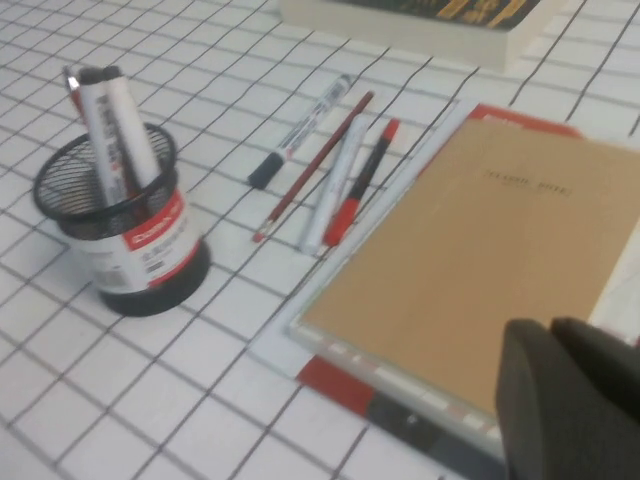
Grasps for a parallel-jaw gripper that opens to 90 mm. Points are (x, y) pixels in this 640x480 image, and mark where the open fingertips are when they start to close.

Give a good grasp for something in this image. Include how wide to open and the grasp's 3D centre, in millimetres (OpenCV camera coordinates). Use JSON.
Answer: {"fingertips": [[56, 123], [149, 118]], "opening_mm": 65, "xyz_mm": [-133, -80, 385]}

